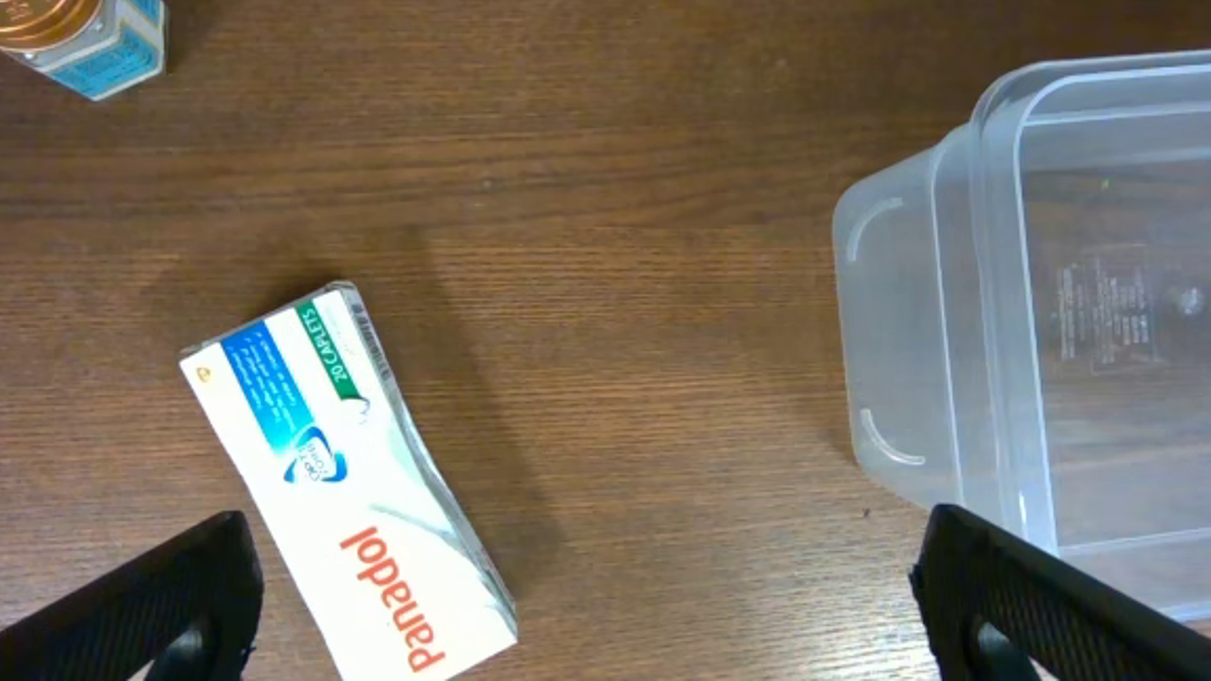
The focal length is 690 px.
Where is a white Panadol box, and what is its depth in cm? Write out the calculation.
Location: (404, 593)
Edge pixels: (274, 536), (430, 458)
Size in pixels = sqrt((430 - 274)**2 + (536 - 458)**2) = 174 px
Real size ~ 4.7 cm
Depth = focal length * real size / size in pixels = 690 * 4.7 / 174 = 18.6 cm
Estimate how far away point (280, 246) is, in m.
0.225
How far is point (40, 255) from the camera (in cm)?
21.5
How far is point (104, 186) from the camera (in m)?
0.218
